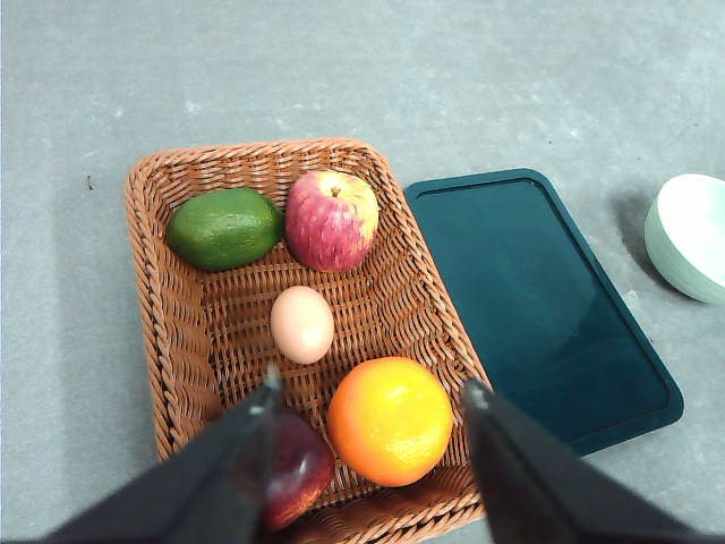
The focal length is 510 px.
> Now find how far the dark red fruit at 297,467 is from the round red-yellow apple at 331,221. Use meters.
Roughly 0.16 m
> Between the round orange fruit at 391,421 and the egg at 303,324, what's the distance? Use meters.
Roughly 0.09 m
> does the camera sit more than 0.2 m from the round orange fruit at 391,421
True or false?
True
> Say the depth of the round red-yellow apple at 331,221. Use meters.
Roughly 0.36 m
